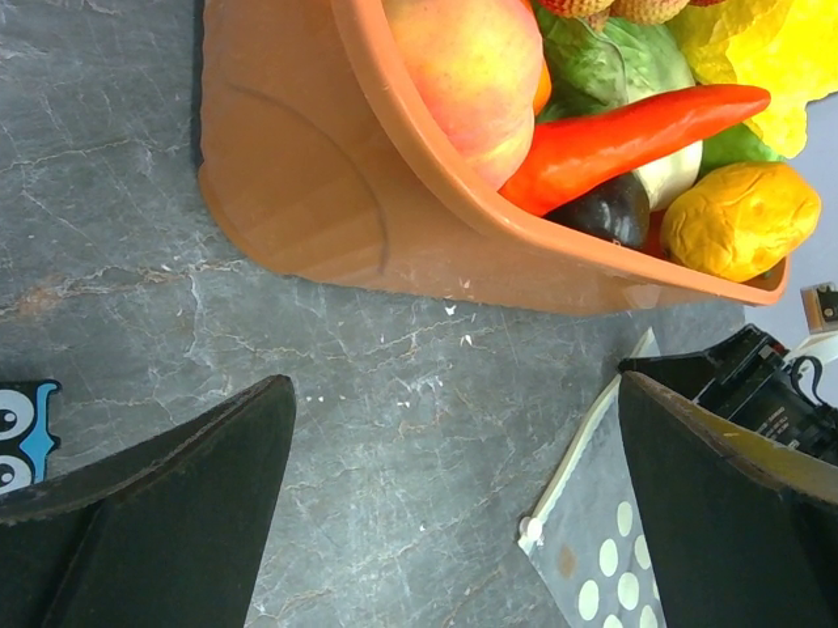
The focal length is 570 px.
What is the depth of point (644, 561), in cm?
51.1
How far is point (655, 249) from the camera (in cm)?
32.9
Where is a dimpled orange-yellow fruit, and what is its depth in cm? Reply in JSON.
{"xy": [743, 219], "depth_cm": 29.3}
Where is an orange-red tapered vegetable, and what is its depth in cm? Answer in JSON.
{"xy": [588, 149], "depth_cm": 23.8}
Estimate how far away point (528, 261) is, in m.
0.240
